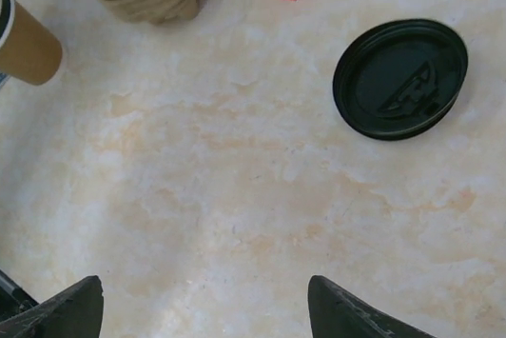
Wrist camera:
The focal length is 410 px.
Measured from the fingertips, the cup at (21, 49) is four hundred twenty-nine millimetres away.
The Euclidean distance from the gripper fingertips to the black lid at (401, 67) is two hundred sixty-six millimetres.
